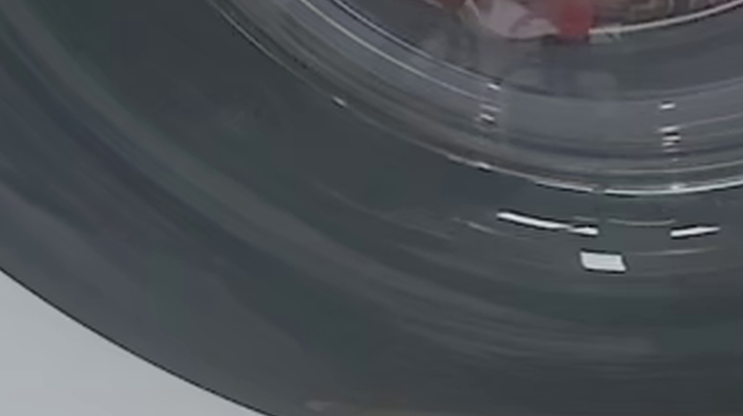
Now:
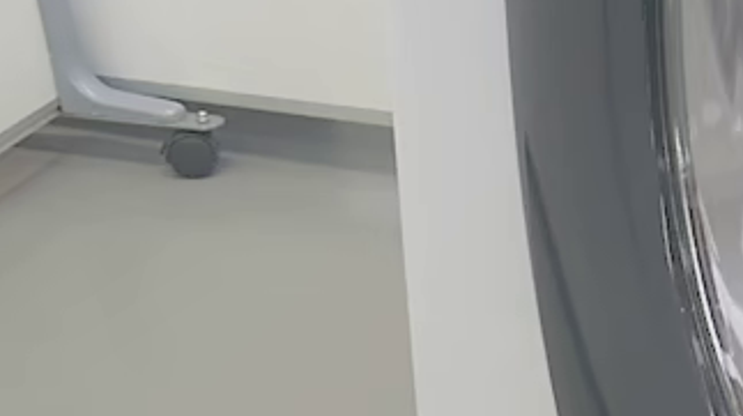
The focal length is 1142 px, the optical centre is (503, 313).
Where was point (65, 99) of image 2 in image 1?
out of view
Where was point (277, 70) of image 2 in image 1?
out of view
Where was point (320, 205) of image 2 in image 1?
out of view
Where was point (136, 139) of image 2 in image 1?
out of view
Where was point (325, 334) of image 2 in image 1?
out of view
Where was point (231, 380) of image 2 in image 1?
out of view
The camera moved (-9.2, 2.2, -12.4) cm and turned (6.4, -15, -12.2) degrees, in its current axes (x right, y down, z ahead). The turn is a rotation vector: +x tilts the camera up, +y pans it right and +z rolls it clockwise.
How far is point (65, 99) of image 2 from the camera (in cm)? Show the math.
Match in image 1: out of view, so can't triangulate
Depth by eye ≈ 124.4 cm
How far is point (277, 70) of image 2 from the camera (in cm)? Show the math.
Match in image 1: out of view, so can't triangulate
Depth by eye ≈ 117.3 cm
